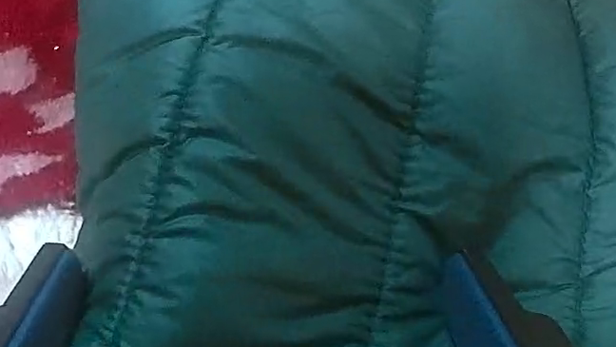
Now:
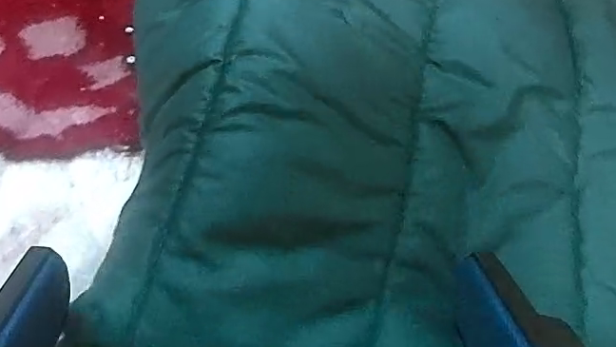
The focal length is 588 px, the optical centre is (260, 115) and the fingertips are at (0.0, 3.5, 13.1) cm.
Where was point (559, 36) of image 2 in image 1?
[570, 63]
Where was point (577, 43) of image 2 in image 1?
[591, 70]
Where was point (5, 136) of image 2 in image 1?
out of view
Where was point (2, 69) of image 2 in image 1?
out of view
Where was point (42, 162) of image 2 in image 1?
out of view
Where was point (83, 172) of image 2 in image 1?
[23, 232]
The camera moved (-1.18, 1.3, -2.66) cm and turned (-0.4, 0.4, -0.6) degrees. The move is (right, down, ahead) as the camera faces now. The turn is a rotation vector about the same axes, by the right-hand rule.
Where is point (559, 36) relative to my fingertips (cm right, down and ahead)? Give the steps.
Same point in image 1: (570, 63)
Lens distortion: too large to triangulate
Depth ~ 14.1 cm
Right of the camera ~ 7.9 cm
Down from the camera ~ -2.1 cm
Offset = (right, down, depth) - fingertips = (7.9, -2.1, 14.1) - (0.0, 3.5, 13.1) = (7.9, -5.6, 1.0) cm
Is that point where the fingertips would close? no
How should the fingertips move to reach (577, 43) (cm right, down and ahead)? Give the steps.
Same point in image 1: (591, 70)
Lens distortion: too large to triangulate
Depth ~ 14.0 cm
Right of the camera ~ 8.5 cm
Down from the camera ~ -1.9 cm
Offset = (right, down, depth) - fingertips = (8.5, -1.9, 14.0) - (0.0, 3.5, 13.1) = (8.5, -5.4, 0.9) cm
Is that point where the fingertips would close? no
